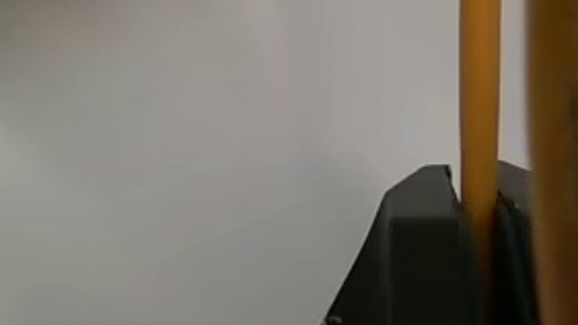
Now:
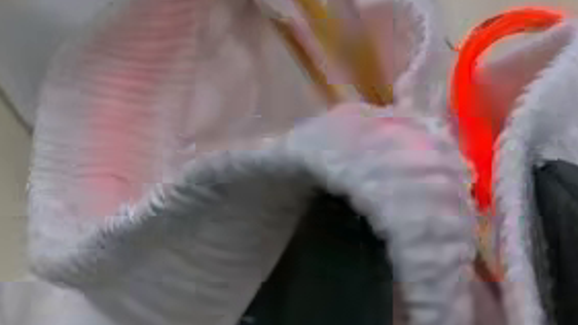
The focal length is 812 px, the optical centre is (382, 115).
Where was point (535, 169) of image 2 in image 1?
on the gripper
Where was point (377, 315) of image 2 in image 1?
on the gripper
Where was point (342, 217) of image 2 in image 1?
on the gripper
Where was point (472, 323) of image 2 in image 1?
moved
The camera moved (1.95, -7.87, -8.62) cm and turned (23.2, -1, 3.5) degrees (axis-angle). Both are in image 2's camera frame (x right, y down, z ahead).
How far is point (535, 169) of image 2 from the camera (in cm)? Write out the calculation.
In image 1: it moves with the camera, so can't triangulate
Depth ≈ 8.9 cm
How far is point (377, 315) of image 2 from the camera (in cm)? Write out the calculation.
In image 1: it moves with the camera, so can't triangulate
Depth ≈ 6.4 cm
